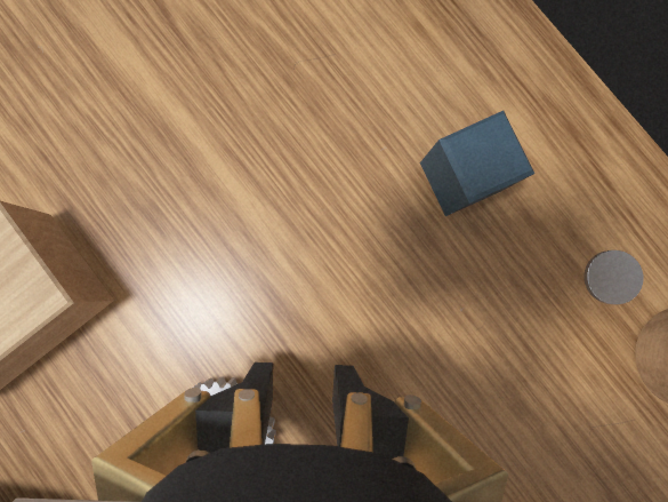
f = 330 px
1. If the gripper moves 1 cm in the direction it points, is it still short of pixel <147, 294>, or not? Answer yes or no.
Yes
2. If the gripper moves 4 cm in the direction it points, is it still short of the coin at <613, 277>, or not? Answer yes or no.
No
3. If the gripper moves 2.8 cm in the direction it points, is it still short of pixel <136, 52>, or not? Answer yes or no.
Yes
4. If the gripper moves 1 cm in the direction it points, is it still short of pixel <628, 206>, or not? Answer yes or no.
Yes
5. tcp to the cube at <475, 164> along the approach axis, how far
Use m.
0.010 m
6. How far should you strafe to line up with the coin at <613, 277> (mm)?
Right 118 mm
